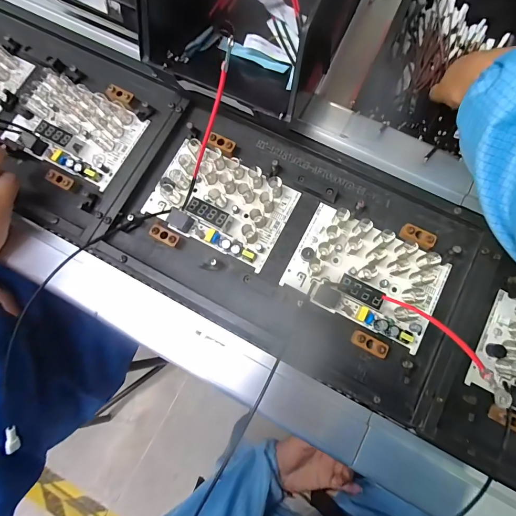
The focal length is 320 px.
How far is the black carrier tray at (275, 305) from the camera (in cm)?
30.4
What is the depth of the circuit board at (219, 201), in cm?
31.1
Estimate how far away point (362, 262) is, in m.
0.282
